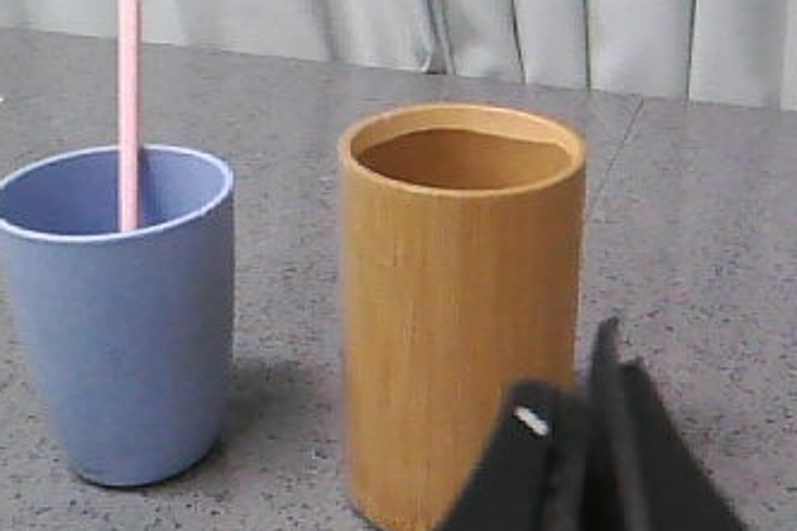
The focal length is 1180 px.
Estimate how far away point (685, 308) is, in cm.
55.0
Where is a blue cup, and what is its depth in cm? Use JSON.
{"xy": [114, 313], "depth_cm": 38.2}
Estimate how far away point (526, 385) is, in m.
0.110
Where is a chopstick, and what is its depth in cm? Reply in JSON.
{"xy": [130, 37], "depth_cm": 43.7}
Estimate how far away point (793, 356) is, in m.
0.516
